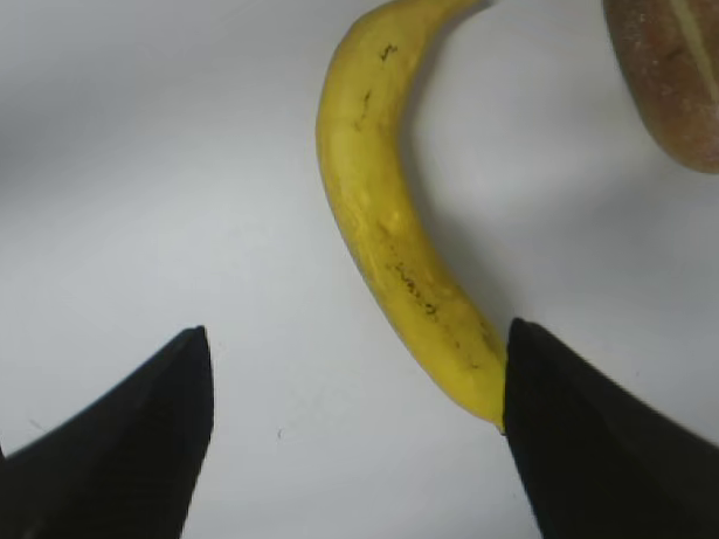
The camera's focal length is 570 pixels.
is the bread @ column 676, row 68 more distant from the lens than the spot at pixel column 620, row 351
(yes/no)
no

From the camera, how far is the spot at pixel column 311, row 2?
26.7 cm

Can you measure the banana @ column 389, row 220 to the bread @ column 676, row 68?
12.0 cm

Give me the range from the camera to the spot at pixel column 436, row 40.
26.4 cm

Tell me if the spot at pixel column 529, row 66 is nearer to the camera than 60 cm. (yes/no)
yes

Camera distance of the banana @ column 389, row 220?
23.6 cm

Length of the straight line joining the spot at pixel column 550, row 156 and the spot at pixel column 699, row 363?
11.8 cm

is the camera less than 12 cm away from the spot at pixel column 699, row 363
(yes/no)
no

